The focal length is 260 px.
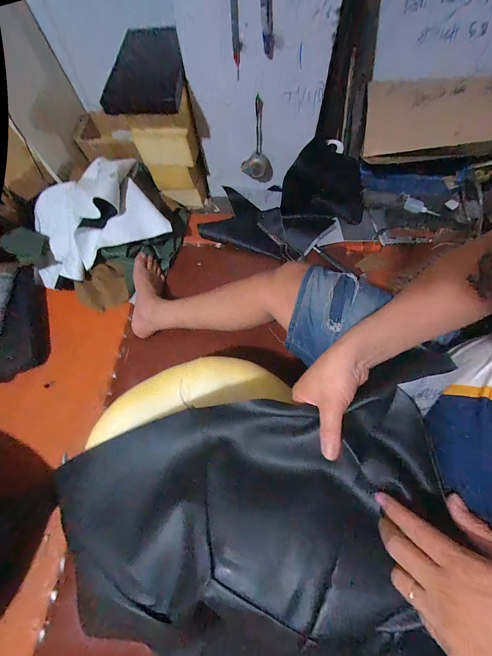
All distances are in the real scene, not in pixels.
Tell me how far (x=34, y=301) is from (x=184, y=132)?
62.8cm

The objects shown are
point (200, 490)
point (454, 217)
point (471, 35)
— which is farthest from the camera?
point (454, 217)

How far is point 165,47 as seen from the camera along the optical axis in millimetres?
609

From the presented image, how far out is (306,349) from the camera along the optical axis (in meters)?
0.516

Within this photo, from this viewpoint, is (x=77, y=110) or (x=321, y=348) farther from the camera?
(x=77, y=110)

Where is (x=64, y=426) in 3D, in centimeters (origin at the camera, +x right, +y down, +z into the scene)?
(-45.4, 24.6, 65.2)

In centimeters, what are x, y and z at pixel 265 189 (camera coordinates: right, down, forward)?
(6.2, -44.7, 83.9)

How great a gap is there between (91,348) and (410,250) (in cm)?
96.3

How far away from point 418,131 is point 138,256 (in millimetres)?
835

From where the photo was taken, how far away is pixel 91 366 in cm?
72.6

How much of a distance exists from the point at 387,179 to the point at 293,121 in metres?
0.322

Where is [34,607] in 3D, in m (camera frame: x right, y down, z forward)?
(-0.432, 0.571, 0.532)

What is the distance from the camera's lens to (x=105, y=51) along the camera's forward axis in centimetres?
70.1

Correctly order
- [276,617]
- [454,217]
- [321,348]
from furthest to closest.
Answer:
[454,217] → [321,348] → [276,617]

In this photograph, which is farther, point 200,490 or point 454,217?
point 454,217

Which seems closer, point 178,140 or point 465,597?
point 465,597

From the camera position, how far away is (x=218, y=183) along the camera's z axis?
2.790 ft

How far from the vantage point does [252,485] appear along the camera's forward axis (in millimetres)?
344

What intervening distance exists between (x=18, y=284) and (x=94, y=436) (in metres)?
0.567

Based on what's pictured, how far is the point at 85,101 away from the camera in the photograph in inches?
33.22

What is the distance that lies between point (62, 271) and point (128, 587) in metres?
0.746

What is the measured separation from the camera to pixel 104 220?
27.90 inches

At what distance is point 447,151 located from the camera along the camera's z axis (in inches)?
27.52
